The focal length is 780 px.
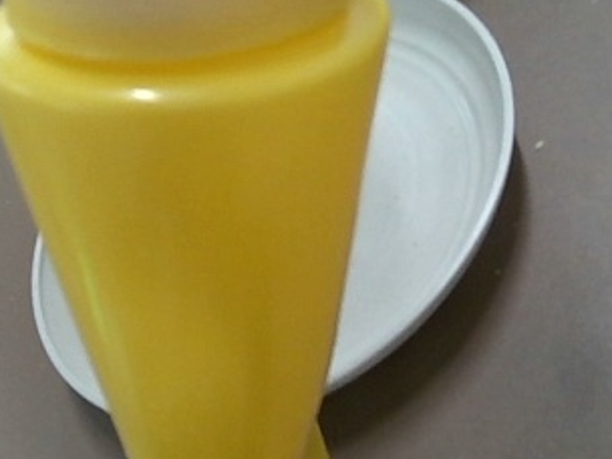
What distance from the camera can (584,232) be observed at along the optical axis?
0.247 meters

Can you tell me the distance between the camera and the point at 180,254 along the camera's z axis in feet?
0.240

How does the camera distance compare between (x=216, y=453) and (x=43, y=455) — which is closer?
(x=216, y=453)

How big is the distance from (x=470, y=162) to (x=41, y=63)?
0.696 feet

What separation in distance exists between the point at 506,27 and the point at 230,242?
26.4 cm

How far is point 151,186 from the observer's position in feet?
0.227

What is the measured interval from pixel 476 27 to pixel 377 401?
13.4cm

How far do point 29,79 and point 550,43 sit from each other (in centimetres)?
26.1

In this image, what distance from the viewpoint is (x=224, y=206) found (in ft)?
0.234

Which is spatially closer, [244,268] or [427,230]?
[244,268]

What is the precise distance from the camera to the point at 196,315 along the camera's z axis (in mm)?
77

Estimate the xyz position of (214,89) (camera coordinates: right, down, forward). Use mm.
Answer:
(-8, -12, 66)

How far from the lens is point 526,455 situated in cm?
21.6

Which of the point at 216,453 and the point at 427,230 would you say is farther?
the point at 427,230

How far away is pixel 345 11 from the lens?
0.073 meters

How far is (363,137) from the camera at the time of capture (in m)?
0.078

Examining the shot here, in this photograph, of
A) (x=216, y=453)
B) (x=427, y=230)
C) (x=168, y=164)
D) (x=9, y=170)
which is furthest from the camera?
(x=9, y=170)

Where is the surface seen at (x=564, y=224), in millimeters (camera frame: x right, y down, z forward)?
(83, -1, 252)

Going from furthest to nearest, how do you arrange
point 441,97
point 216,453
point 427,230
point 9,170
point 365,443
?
point 9,170 > point 441,97 > point 427,230 > point 365,443 > point 216,453

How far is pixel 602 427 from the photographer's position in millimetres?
212

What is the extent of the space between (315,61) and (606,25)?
25.2 centimetres

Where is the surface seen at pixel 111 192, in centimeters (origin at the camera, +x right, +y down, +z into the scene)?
(-1.7, -0.3, 7.0)

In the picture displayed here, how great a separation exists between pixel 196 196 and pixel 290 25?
0.67 inches
